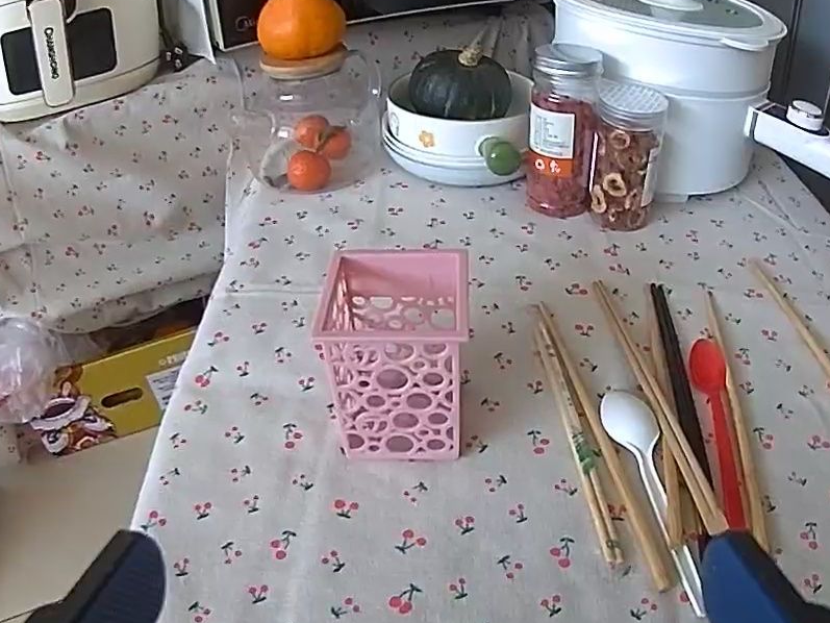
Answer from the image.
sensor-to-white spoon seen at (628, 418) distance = 14.6in
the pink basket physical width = 2.7in
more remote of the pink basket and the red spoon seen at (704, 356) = The red spoon
